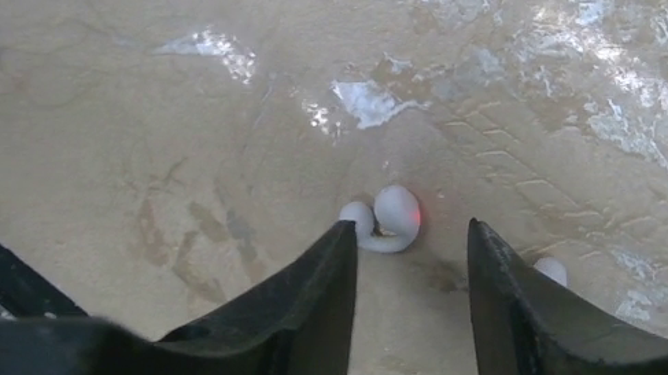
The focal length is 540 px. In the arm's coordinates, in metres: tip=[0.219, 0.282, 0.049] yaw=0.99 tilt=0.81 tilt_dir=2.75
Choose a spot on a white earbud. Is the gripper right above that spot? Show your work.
White earbud: at (398, 213)
Going straight down, the gripper lands at: (434, 210)
Gap right in the image ≈ -0.012 m
Gap up in the image ≈ -0.001 m
Image right, in the arm's axes = (cos(yaw), sin(yaw)) = (cos(0.99), sin(0.99)) = (0.549, 0.836)
Image up, in the arm's axes = (-sin(yaw), cos(yaw)) = (-0.836, 0.549)
Move = gap right * image right + gap up * image up = -0.012 * (0.549, 0.836) + (-0.001) * (-0.836, 0.549) = (-0.006, -0.011) m
Target = tip + move = (0.219, 0.282) + (-0.006, -0.011) = (0.213, 0.271) m
Distance to move = sqrt((-0.006)^2 + (-0.011)^2) = 0.013 m
Lined up (within 0.02 m)? 0.013 < 0.02, so yes
